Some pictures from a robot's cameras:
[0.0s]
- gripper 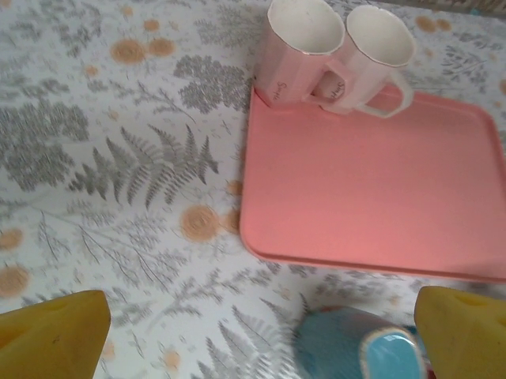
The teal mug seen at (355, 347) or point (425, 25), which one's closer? the teal mug seen at (355, 347)
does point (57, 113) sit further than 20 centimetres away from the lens yes
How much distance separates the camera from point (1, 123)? 31.9 centimetres
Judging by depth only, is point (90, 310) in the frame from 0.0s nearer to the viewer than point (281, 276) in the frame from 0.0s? yes
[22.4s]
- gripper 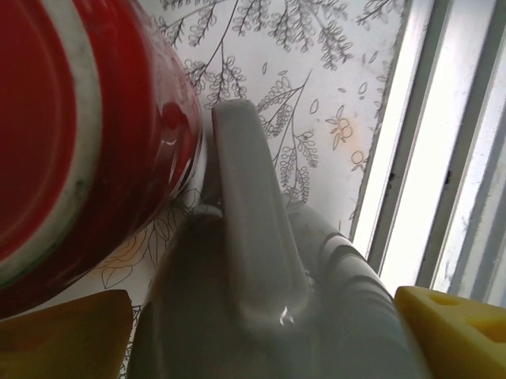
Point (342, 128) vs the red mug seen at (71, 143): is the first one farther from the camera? yes
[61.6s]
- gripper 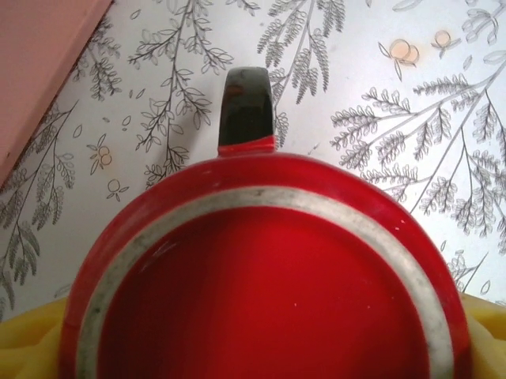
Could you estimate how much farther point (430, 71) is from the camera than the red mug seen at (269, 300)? 7.9 centimetres
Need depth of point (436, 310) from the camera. 5.8 centimetres
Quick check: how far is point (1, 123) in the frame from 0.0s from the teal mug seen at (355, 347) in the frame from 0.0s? 39.8 centimetres
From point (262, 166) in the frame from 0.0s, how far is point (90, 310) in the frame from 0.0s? 29.0 centimetres
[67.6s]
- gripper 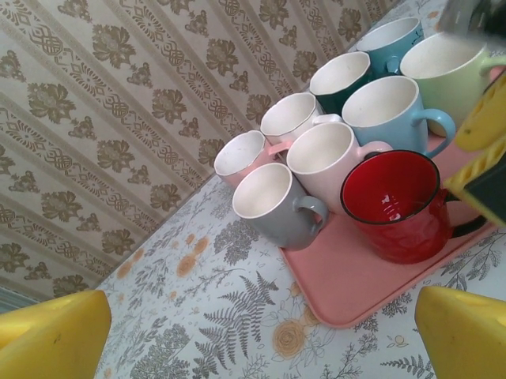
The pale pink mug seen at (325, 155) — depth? 37.8 centimetres
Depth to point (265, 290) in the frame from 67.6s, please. 39.9 centimetres
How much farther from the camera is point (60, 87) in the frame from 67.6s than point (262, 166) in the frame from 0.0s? 14.7 centimetres
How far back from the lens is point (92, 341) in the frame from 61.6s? 6.2 centimetres
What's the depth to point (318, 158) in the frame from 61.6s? 14.1 centimetres
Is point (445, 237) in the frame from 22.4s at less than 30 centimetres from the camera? yes
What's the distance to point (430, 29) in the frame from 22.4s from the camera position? 13.5 centimetres
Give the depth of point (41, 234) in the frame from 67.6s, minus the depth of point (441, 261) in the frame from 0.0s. 21.9 centimetres
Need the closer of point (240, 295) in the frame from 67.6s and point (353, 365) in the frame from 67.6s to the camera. point (353, 365) in the frame from 67.6s
